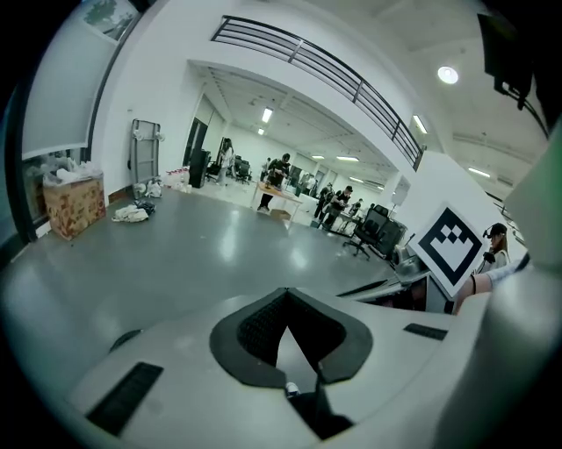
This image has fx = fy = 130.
How far does the camera sit from point (259, 219)?
2.34 metres

Point (388, 168) — depth?
3.59 metres

Estimate how far point (288, 108) lies from point (388, 168) in the physical scene.
3.65 metres

Depth of point (209, 217) from the viewer?
1.75 metres

What's the camera's distance to point (370, 136)?
2.30 metres

